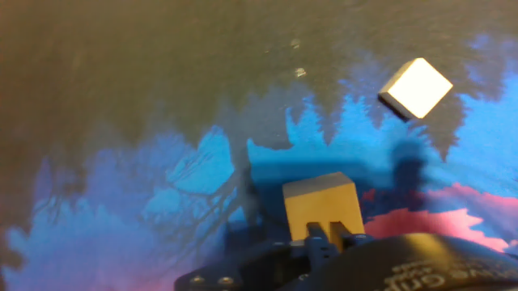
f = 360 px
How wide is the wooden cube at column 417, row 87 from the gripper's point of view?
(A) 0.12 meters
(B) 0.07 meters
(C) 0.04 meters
C
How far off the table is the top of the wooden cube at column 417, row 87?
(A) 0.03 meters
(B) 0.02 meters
A
